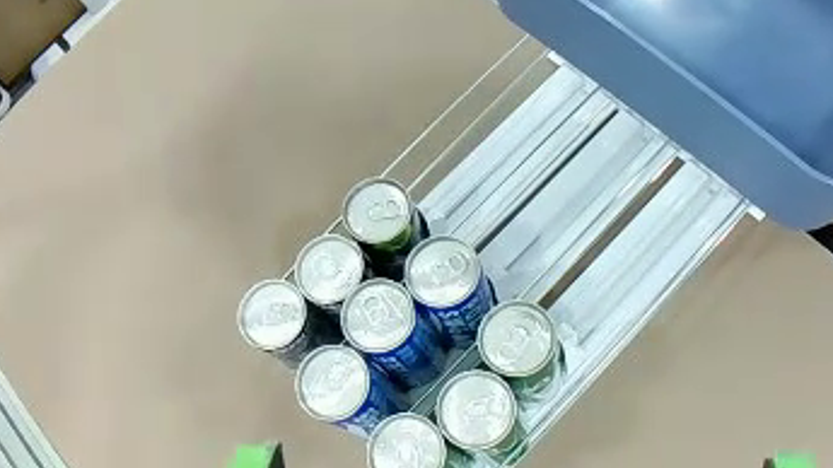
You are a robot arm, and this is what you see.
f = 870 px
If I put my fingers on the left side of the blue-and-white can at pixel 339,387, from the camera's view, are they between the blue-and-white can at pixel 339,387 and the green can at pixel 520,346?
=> No
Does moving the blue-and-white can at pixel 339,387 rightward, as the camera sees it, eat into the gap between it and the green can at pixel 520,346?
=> Yes
